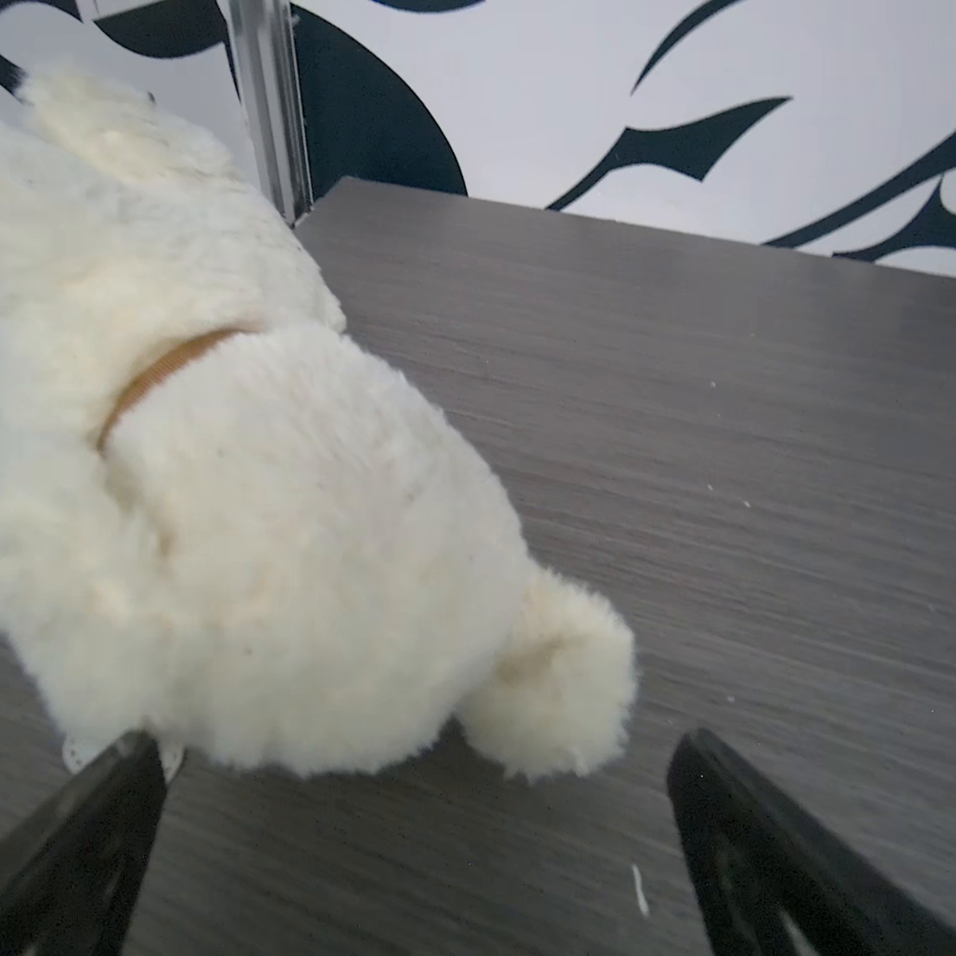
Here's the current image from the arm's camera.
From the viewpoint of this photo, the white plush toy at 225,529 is 95 mm away.
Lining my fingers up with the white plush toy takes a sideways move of 32 mm to the left.
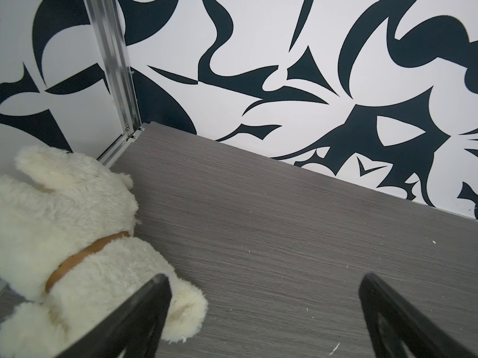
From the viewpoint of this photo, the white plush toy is 194 mm away.
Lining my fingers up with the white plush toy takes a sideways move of 212 mm to the left.
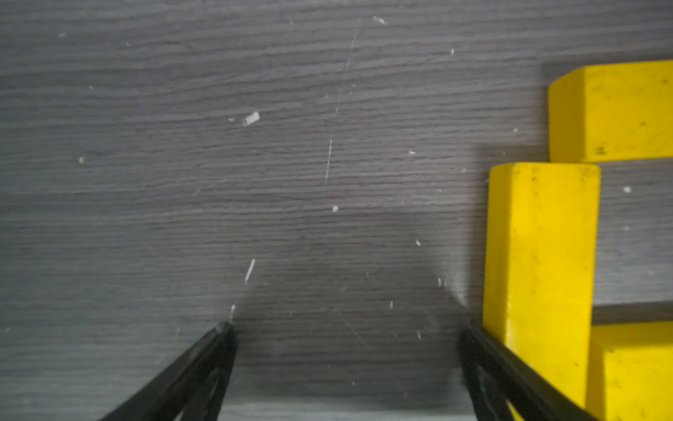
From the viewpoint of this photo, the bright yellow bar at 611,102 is 77 mm away.
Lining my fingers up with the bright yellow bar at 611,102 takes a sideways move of 89 mm to the right.
